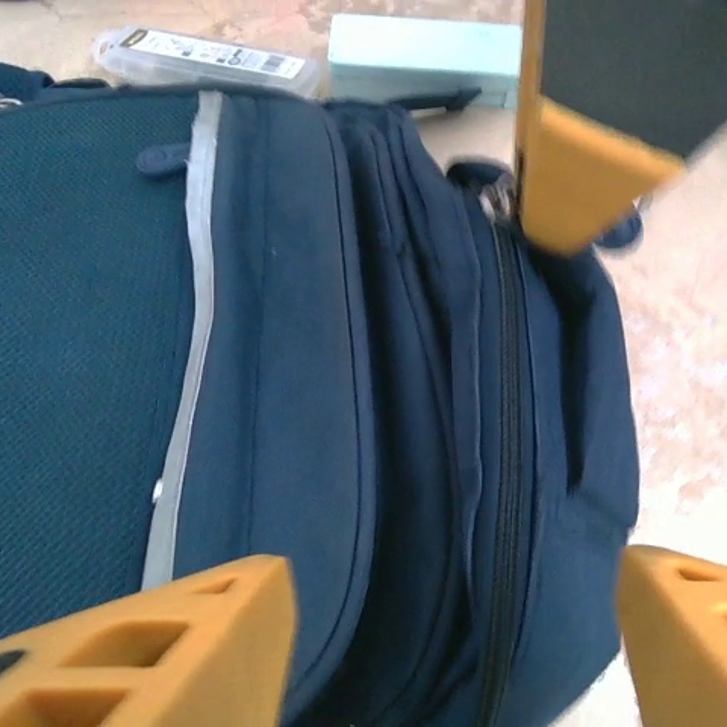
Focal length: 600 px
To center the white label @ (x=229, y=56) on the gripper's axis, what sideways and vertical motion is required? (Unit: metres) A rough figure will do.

Go 0.14 m to the left and 0.08 m up.

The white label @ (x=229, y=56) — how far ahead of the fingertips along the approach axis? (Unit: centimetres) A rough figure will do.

Looks like 34 cm.

